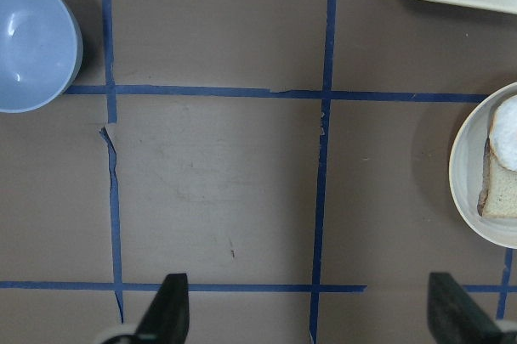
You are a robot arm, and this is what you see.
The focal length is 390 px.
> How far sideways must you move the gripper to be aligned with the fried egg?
25.2 centimetres to the right, roughly.
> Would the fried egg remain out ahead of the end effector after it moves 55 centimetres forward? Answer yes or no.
no
